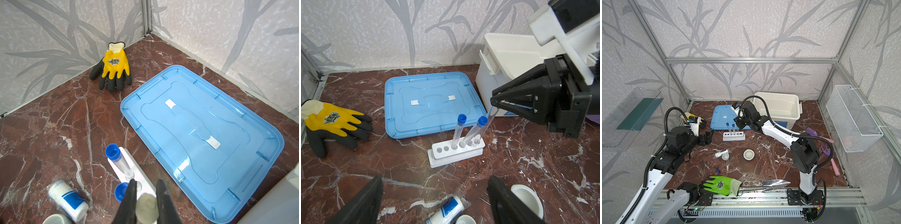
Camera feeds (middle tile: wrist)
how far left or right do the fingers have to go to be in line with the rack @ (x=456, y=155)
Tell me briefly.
Around 5.8 cm to the right.
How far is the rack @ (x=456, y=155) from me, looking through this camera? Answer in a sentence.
It's roughly 32.3 cm from the lens.
